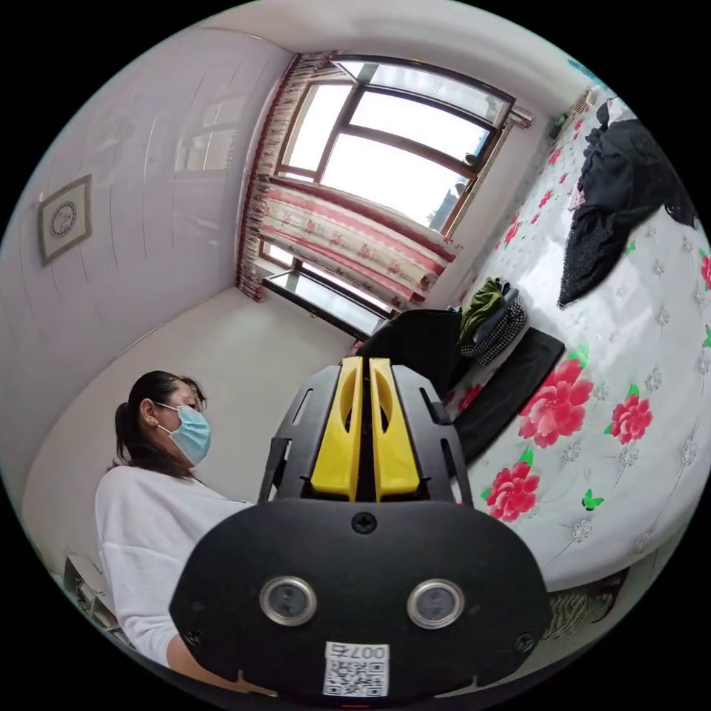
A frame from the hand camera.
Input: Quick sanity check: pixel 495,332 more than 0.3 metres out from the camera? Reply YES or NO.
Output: YES
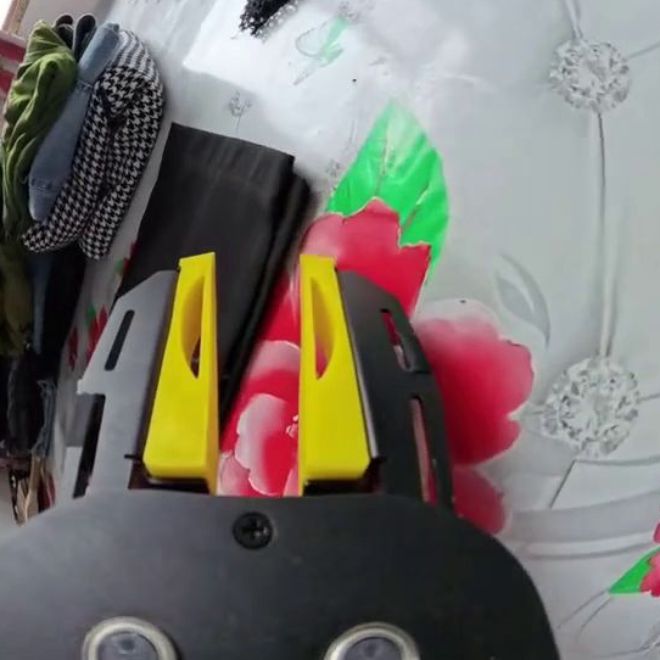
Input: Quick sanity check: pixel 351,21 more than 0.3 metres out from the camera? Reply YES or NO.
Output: NO
